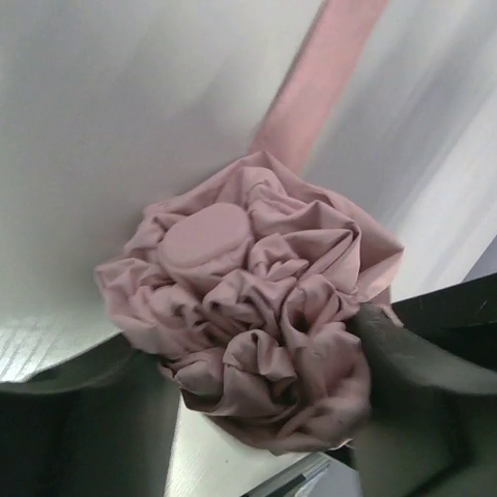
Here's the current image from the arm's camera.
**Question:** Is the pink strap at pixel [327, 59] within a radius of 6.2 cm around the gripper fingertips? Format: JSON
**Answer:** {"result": false}

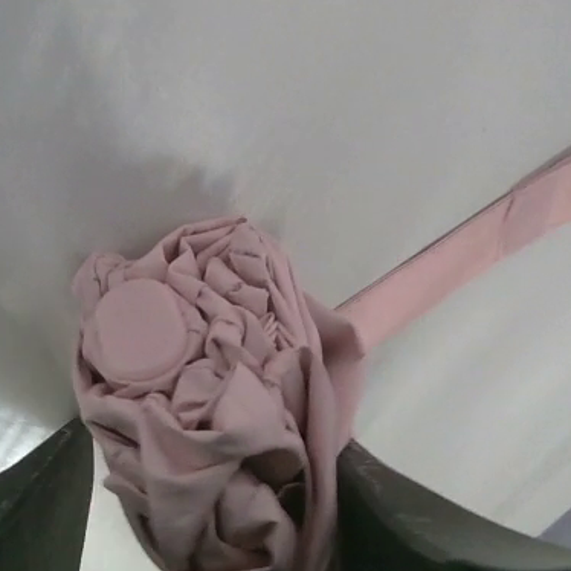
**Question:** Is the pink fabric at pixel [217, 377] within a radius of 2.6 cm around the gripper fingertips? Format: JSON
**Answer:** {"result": false}

